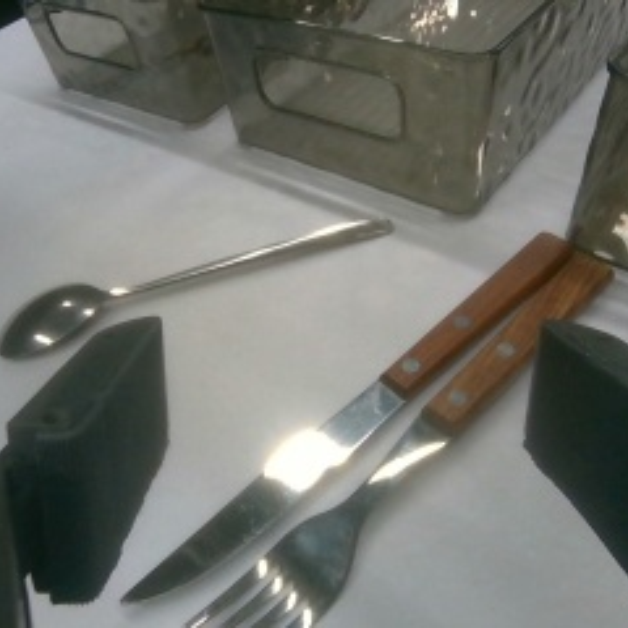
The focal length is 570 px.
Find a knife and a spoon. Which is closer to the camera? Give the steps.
Knife: pixel (317, 451), depth ≈ 19.2 cm
Spoon: pixel (51, 320), depth ≈ 25.2 cm
Compare the depths: 19.2 < 25.2
Closer: knife
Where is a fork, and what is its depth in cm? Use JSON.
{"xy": [286, 592], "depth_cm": 16.4}
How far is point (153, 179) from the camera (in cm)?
31.8
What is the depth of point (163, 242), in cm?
28.1
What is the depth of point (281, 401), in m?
0.209
